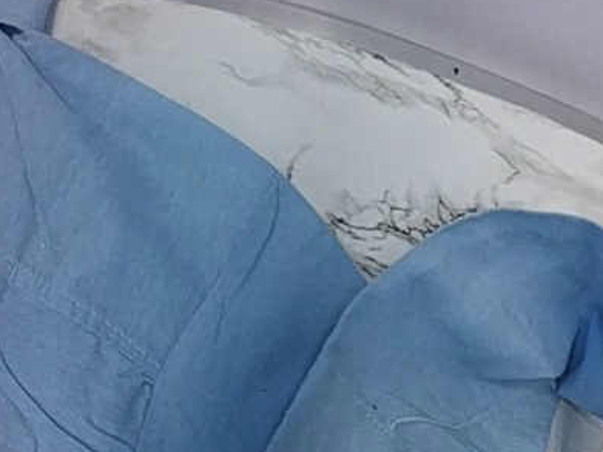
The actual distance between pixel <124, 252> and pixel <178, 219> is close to 2.3 centimetres.
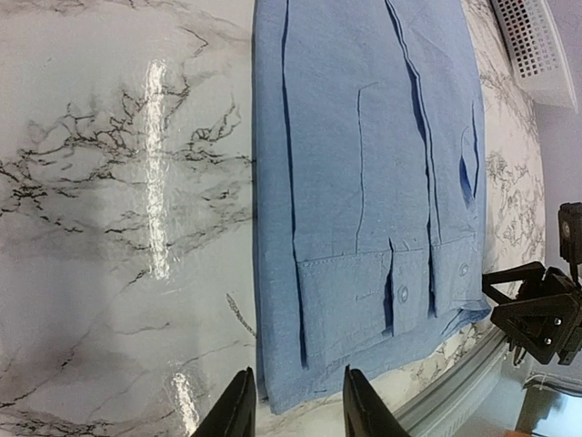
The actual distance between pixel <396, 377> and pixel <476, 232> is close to 14.6 centimetres.
